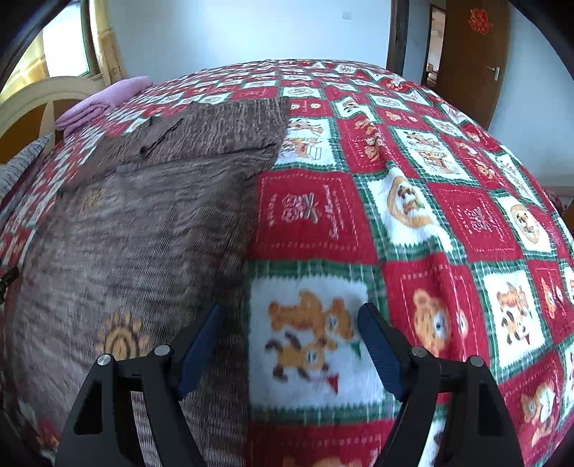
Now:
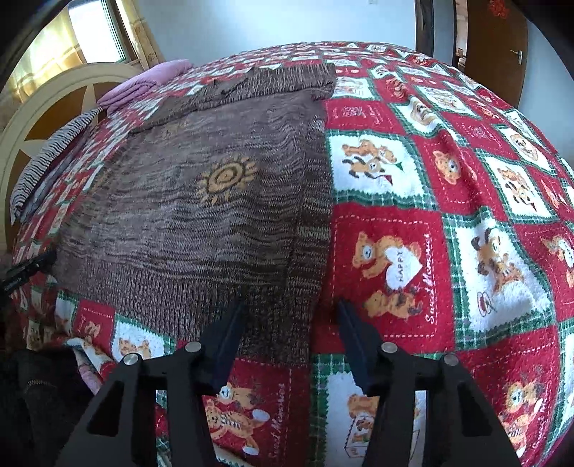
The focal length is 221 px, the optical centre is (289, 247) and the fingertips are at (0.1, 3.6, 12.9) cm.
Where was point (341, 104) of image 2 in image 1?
[284, 187]
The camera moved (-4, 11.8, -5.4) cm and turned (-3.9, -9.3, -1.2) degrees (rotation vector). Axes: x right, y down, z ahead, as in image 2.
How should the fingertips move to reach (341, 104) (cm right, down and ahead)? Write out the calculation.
Same point in image 1: (284, 187)
Lens distortion: too large to triangulate
Estimated depth ≈ 23.3 cm
Right of the camera ≈ 6.6 cm
Down from the camera ≈ -18.1 cm
From the fingertips = (right, down, depth) - fingertips = (6.6, -18.1, 23.3) - (0.1, 3.6, 12.9) = (6.5, -21.7, 10.4) cm
Is that point where the fingertips would close? no
